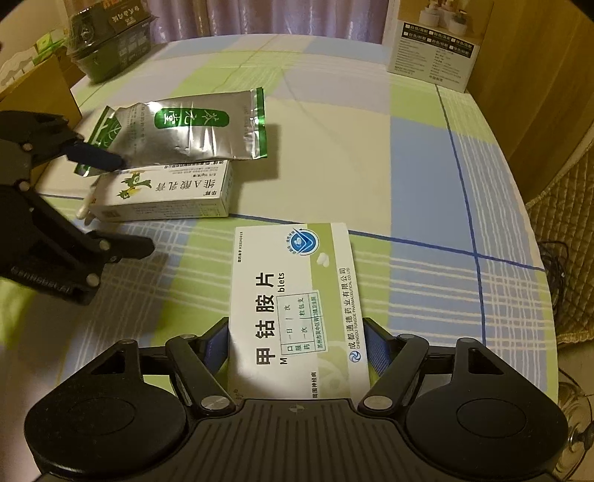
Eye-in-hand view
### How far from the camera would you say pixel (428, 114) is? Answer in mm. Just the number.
283

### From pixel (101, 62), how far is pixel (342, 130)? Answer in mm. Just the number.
479

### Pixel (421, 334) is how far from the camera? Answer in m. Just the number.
0.162

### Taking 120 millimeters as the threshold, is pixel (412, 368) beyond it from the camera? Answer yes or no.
No.

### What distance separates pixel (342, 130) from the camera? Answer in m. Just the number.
0.258

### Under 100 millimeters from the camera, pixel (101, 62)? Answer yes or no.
No.

